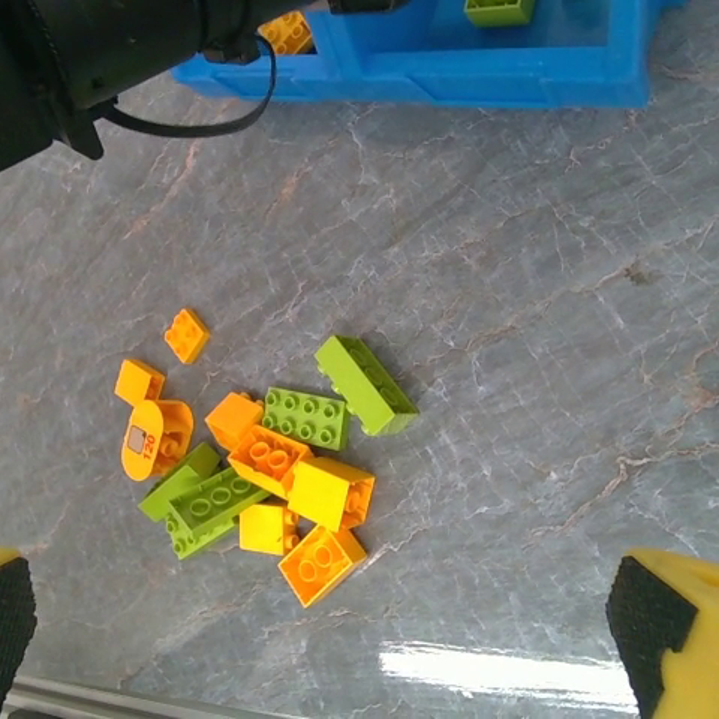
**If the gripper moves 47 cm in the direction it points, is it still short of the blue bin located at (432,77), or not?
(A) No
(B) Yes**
A

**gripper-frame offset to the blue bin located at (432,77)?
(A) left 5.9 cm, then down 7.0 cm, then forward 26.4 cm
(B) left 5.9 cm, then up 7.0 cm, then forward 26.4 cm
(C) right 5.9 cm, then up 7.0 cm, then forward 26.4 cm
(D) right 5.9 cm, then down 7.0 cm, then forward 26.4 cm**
C

